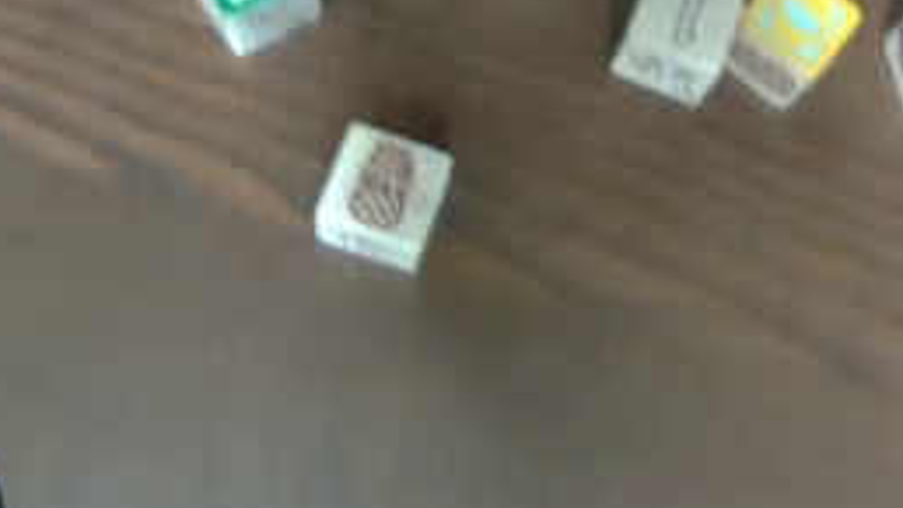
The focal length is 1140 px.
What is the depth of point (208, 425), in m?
0.315
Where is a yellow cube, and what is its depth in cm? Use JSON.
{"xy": [799, 19], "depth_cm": 34.8}
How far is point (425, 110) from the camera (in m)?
0.353
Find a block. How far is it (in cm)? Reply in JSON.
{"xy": [684, 22], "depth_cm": 34.1}
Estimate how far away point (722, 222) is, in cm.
35.6
